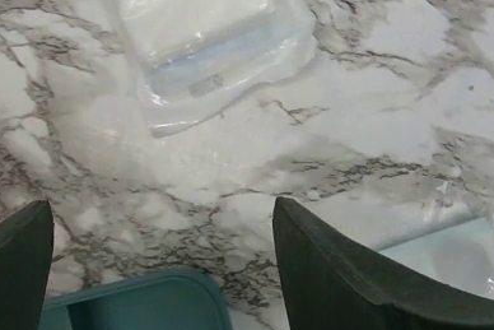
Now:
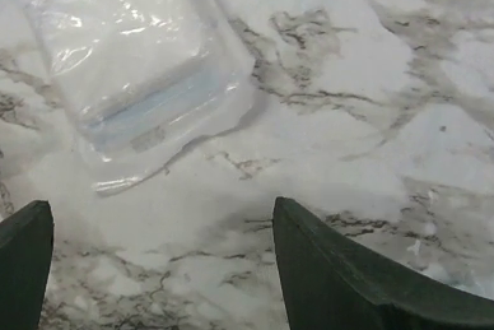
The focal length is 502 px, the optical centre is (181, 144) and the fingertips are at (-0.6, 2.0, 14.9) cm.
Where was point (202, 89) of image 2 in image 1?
[262, 42]
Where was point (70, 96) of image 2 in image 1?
[137, 39]
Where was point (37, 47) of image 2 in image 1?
out of view
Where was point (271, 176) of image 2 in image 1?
[320, 123]
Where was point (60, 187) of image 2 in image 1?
[113, 128]
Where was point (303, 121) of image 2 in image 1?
[351, 76]
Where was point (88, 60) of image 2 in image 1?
[158, 8]
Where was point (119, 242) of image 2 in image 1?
[169, 180]
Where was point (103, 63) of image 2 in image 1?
[173, 11]
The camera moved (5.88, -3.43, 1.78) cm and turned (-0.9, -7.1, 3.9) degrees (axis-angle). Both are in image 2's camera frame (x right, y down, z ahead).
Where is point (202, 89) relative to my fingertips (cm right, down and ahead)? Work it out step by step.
Same point in image 1: (262, 42)
Lens distortion: small
With the camera's turn undone = (262, 42) rotated by (0.9, 7.1, -3.9) degrees = (320, 23)
Disparity in x = 320 - 202 = 118 px
Pixels from centre = 320 - 181 = 139 px
Depth = (focal length × move right - pixels from centre × move ahead) / disparity = (502 × 5.88 - 139 × 1.78) / 118 = (2951.76 - 247.42) / 118 = 2704.34 / 118 = 22.9 cm
Right of the camera = (x - centre x) × depth / focal length = (202 - 181) × 22.9 / 502 = 1.0 cm
Down from the camera = (y - centre y) × depth / focal length = (89 - 144) × 22.9 / 502 = -2.5 cm
From the fingertips = (right, down, depth) - fingertips = (1.0, -2.5, 22.9) - (-0.6, 2.0, 14.9) = (1.6, -4.5, 8.0) cm
Is that point where the fingertips would close? no
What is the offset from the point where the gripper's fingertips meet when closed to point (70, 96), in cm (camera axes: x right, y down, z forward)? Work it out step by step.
Same point in image 1: (137, 39)
Lens distortion: small
With the camera's turn undone = (137, 39) rotated by (0.9, 7.1, -3.9) degrees = (192, 32)
Disparity in x = 192 - 70 = 122 px
Pixels from centre = 192 - 181 = 11 px
Depth = (focal length × move right - pixels from centre × move ahead) / disparity = (502 × 5.88 - 11 × 1.78) / 122 = (2951.76 - 19.58) / 122 = 2932.18 / 122 = 24.0 cm
Right of the camera = (x - centre x) × depth / focal length = (70 - 181) × 24.0 / 502 = -5.3 cm
Down from the camera = (y - centre y) × depth / focal length = (96 - 144) × 24.0 / 502 = -2.3 cm
From the fingertips = (right, down, depth) - fingertips = (-5.3, -2.3, 24.0) - (-0.6, 2.0, 14.9) = (-4.7, -4.3, 9.1) cm
Is that point where the fingertips would close? no
